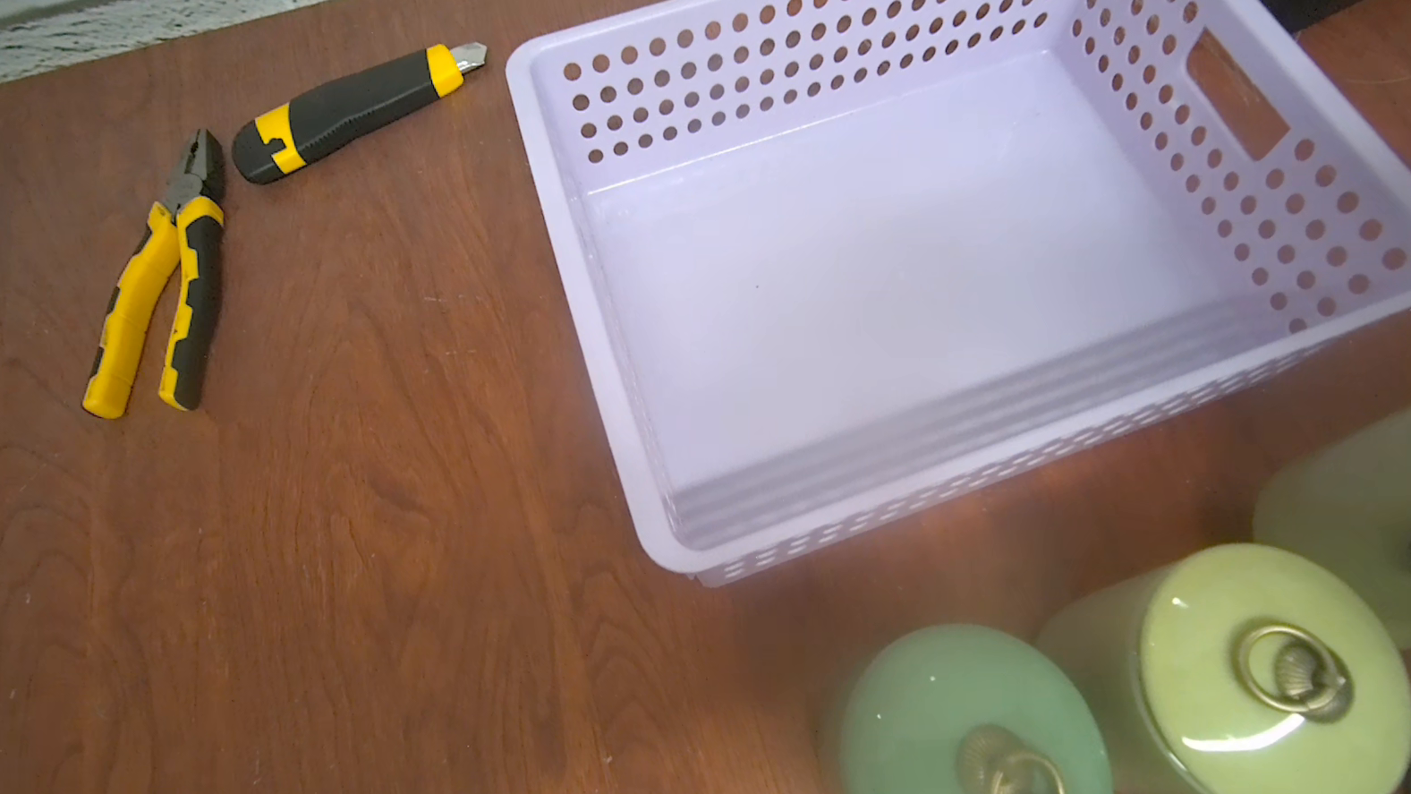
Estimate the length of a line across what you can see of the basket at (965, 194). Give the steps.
Real size ≈ 34.4 cm
Edges: (576, 327), (1337, 93)
Size in the image = √((1337 - 576)² + (327 - 93)²) = 796 px
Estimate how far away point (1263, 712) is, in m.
0.174
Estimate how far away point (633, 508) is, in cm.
21.0
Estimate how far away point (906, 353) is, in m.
0.318
